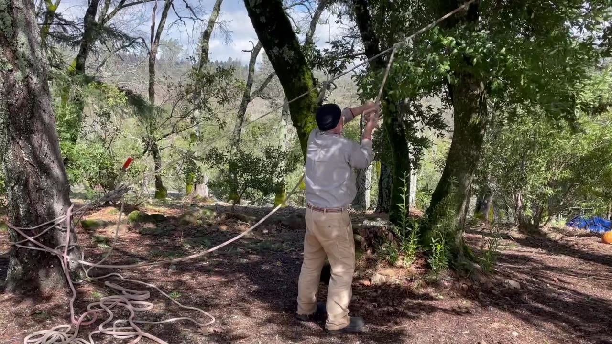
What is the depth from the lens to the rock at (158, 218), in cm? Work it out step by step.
Edge pixels: (147, 218), (166, 218)
Real size parallel to the image plane ≈ 32.0 cm
Size in pixels = 166 − 147 = 19 px
Focal length ≈ 440 px
Distance from the camera = focal length × real size ÷ size in pixels = 440 × 32.0 ÷ 19 = 741.1 cm
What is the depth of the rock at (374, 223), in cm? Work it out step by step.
Edge pixels: (362, 223), (387, 223)
Real size parallel to the image plane ≈ 27.3 cm
Size in pixels = 387 − 362 = 25 px
Distance from the camera = focal length × real size ÷ size in pixels = 440 × 27.3 ÷ 25 = 480.5 cm
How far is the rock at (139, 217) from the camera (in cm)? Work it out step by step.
Edge pixels: (127, 216), (148, 216)
Real size parallel to the image plane ≈ 35.6 cm
Size in pixels = 148 − 127 = 21 px
Distance from the camera = focal length × real size ÷ size in pixels = 440 × 35.6 ÷ 21 = 745.9 cm
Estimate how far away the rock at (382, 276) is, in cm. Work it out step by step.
Edge pixels: (370, 278), (396, 273)
Real size parallel to the image plane ≈ 25.5 cm
Size in pixels = √((396 − 370)² + (278 − 273)²) = 26 px
Distance from the camera = focal length × real size ÷ size in pixels = 440 × 25.5 ÷ 26 = 431.5 cm
